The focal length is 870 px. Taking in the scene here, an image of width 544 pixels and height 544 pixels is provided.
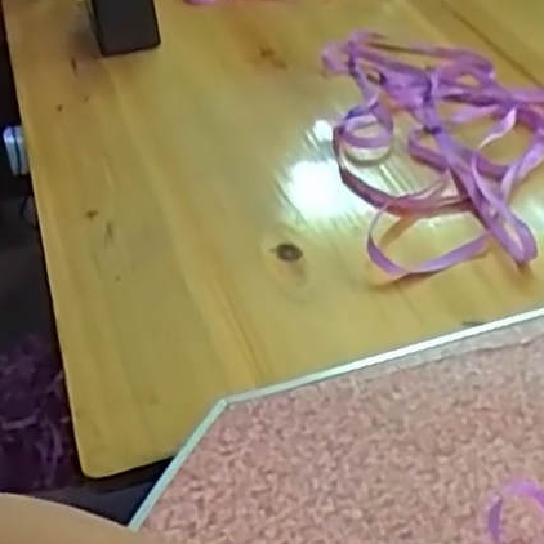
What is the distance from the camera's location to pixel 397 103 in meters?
0.76

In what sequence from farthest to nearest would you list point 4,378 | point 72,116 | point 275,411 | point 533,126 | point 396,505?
1. point 4,378
2. point 72,116
3. point 533,126
4. point 275,411
5. point 396,505

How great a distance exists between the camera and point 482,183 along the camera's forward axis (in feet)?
2.23

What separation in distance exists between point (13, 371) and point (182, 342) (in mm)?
792

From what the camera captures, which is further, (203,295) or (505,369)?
(203,295)

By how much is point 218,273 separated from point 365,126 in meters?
0.21

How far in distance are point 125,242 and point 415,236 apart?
219 mm

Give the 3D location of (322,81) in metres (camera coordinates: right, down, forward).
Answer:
(0.047, -0.176, 0.800)

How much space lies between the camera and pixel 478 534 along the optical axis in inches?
17.23

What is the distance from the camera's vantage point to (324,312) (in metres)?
0.62

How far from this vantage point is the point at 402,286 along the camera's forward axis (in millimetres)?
623

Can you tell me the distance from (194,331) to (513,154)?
0.30 m

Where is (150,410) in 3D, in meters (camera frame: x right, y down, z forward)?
(-0.075, 0.086, 0.549)

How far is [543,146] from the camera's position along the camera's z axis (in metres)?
0.70

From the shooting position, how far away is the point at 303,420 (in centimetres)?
49.7

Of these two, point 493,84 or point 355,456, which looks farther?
point 493,84

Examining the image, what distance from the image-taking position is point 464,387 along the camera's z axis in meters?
0.50

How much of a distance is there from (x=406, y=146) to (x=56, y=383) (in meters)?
0.77

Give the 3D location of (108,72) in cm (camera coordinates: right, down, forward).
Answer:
(-15.8, -19.3, 84.9)

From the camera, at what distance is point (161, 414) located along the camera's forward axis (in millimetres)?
546

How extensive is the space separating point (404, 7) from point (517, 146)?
0.29 m

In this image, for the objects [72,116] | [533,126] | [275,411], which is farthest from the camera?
[72,116]

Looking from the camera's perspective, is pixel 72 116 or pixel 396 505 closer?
pixel 396 505
